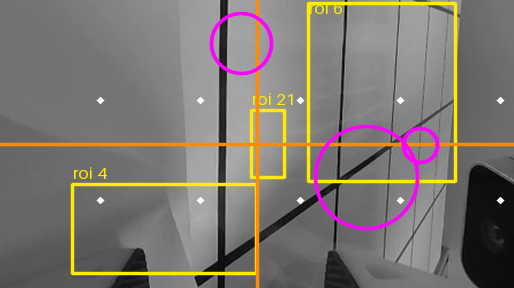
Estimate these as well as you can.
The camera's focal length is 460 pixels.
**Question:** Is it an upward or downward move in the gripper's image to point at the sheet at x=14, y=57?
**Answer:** Up.

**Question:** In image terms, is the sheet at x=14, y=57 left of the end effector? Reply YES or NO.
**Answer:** YES.

